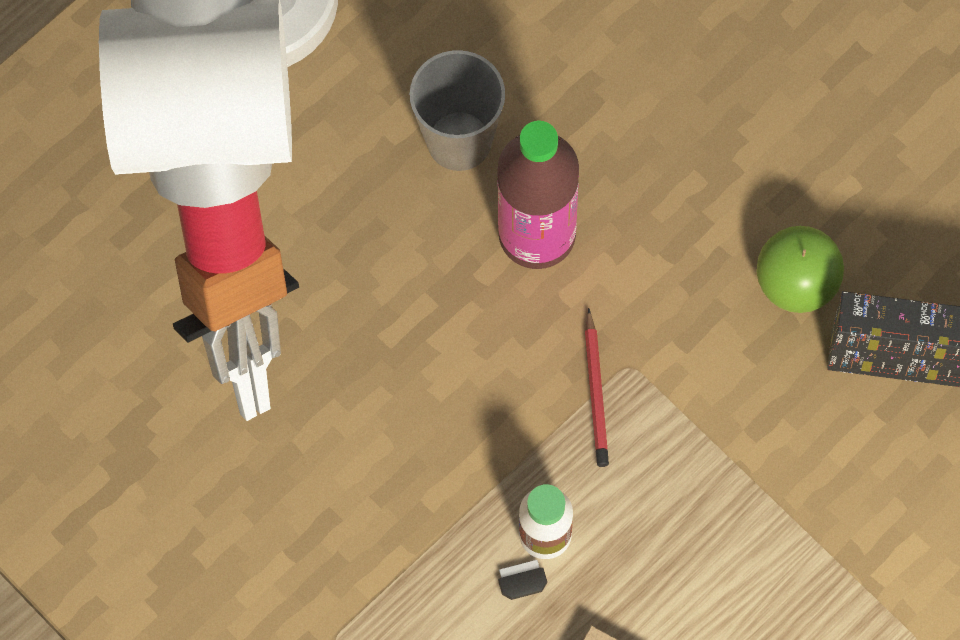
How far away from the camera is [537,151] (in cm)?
262.6

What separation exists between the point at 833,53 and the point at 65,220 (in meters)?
0.672

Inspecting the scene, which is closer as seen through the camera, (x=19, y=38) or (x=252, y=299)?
(x=252, y=299)

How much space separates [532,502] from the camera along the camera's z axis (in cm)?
265.2

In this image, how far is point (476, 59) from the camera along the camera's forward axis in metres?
2.773

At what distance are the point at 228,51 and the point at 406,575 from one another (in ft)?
2.217

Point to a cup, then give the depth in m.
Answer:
[457, 107], 2.851 m

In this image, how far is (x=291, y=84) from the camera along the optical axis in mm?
2874

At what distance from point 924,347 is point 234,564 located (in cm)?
58.7

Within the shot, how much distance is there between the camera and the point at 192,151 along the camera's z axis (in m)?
2.201

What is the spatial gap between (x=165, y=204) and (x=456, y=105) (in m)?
0.261

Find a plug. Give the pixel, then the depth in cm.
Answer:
(522,580), 271.5 cm

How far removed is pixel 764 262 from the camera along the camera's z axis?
2761mm

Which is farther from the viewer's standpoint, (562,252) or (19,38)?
(19,38)

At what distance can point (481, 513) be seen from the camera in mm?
2744

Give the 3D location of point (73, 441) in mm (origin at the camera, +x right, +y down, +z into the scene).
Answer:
(-336, 100, 2769)

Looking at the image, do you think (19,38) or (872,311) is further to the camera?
(19,38)

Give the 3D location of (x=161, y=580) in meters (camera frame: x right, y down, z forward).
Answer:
(-0.259, 0.212, 2.729)

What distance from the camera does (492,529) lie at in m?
2.739
